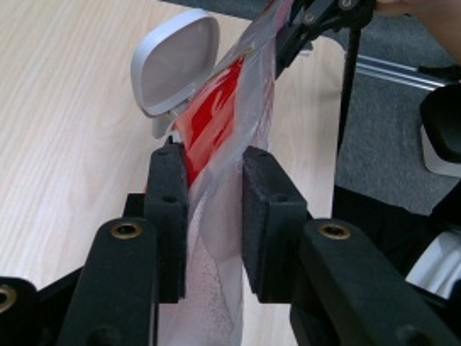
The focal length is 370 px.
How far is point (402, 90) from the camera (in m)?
1.228
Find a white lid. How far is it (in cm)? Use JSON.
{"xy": [175, 53], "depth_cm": 26.2}
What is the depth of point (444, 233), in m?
0.432
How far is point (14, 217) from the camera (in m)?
0.364
